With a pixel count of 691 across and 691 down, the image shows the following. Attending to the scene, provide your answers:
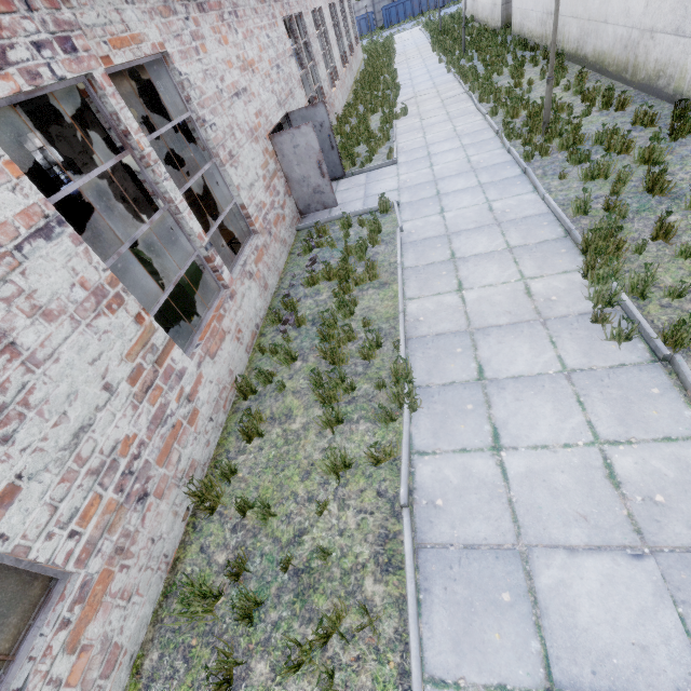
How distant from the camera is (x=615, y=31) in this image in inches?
406

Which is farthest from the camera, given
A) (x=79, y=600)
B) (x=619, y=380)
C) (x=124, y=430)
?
(x=619, y=380)

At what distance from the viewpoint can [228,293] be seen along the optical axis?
606 cm

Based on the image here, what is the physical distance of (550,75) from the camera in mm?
8422

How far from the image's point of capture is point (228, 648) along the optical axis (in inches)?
130

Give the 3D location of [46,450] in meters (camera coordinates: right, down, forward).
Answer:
(-2.63, 0.93, 3.04)

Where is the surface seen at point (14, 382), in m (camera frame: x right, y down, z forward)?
(-2.76, 0.31, 2.88)

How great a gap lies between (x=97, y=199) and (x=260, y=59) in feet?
32.7

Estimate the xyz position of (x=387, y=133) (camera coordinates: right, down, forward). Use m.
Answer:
(1.54, -7.86, 12.80)

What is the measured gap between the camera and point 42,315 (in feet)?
10.3

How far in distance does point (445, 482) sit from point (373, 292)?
3.89 meters

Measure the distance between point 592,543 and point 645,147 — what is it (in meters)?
7.84

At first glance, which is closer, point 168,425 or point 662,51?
point 168,425

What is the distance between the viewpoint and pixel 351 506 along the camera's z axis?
3.99 m

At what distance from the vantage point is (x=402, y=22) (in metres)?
45.4

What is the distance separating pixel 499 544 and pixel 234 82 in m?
9.38

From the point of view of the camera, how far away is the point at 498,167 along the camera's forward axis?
29.1ft

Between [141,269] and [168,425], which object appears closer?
[168,425]

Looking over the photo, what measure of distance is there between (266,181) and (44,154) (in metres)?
44.3

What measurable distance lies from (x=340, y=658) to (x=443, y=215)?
7955 mm

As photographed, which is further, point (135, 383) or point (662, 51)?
point (662, 51)

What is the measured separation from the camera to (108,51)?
428cm

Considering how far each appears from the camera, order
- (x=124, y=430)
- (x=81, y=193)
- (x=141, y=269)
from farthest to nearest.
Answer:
1. (x=81, y=193)
2. (x=141, y=269)
3. (x=124, y=430)
